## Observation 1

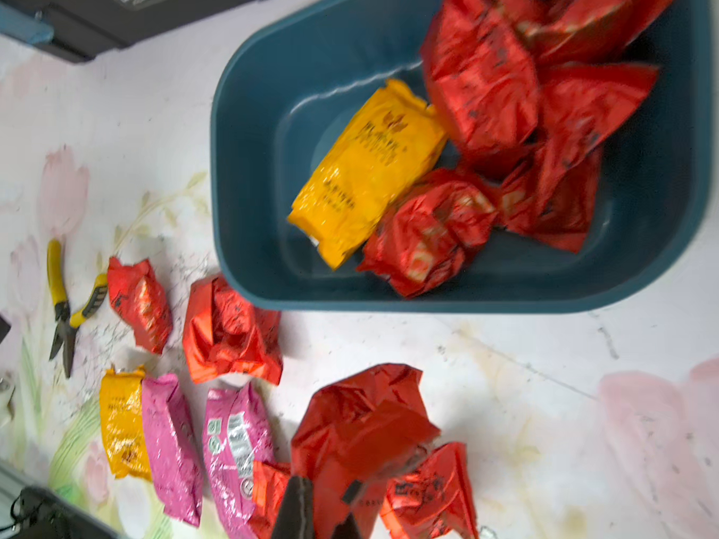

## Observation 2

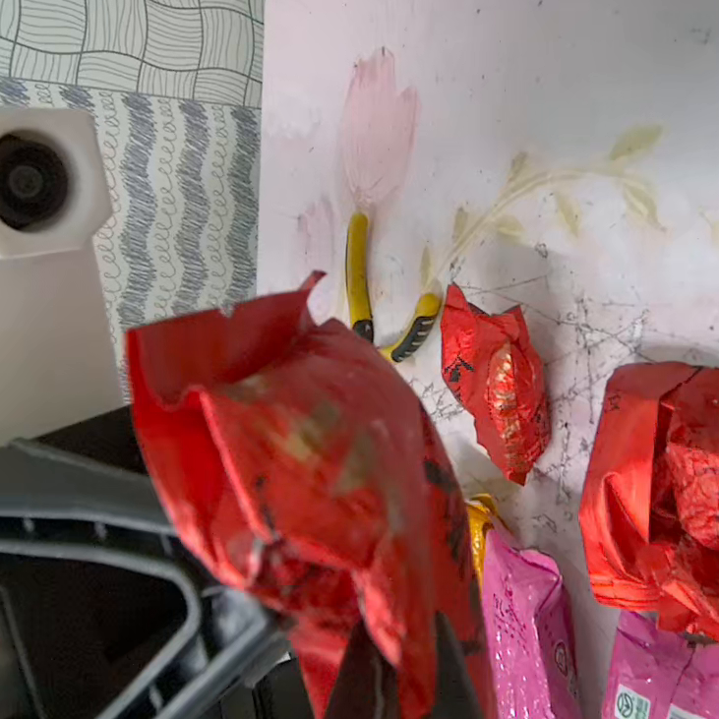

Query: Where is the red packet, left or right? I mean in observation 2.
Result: right
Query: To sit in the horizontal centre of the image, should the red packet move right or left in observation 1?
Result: right
